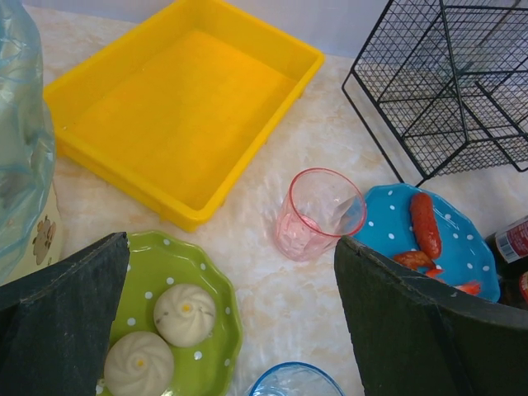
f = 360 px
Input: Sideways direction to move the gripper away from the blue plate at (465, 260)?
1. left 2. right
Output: 1
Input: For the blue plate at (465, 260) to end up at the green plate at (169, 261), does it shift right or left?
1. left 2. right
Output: 1
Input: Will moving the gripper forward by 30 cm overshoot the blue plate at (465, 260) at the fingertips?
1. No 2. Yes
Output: 2
